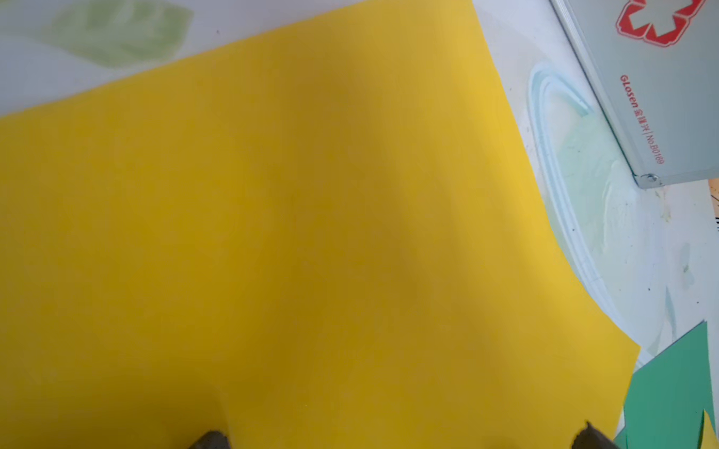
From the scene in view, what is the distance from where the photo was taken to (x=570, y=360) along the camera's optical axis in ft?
0.60

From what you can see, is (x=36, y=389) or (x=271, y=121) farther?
(x=271, y=121)

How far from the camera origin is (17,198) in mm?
85

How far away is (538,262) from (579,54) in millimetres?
127

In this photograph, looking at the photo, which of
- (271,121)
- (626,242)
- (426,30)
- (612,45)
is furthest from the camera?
(626,242)

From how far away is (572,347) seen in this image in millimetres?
187

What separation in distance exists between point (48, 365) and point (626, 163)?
1.041 ft

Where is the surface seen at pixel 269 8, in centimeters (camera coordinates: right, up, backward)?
(-2.6, 6.1, -11.8)

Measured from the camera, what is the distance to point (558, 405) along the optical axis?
0.17m

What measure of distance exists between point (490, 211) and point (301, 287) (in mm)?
94

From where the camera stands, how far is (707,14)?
0.16 m

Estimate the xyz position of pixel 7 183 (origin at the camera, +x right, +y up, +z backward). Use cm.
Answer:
(-7.1, 0.7, -8.4)

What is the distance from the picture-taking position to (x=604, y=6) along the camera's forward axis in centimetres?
18.6

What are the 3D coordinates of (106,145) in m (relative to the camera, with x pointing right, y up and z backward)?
(-0.058, 0.017, -0.094)

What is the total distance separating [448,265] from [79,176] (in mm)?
115

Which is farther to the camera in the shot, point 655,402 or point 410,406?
point 655,402

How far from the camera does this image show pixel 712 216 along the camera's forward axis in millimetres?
362

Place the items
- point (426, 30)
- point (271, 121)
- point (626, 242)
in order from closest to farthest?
1. point (271, 121)
2. point (426, 30)
3. point (626, 242)

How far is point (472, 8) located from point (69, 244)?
169 mm

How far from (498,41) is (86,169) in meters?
0.17

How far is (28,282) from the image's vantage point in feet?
0.27

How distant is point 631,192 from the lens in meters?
0.25

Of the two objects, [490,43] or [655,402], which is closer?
[490,43]
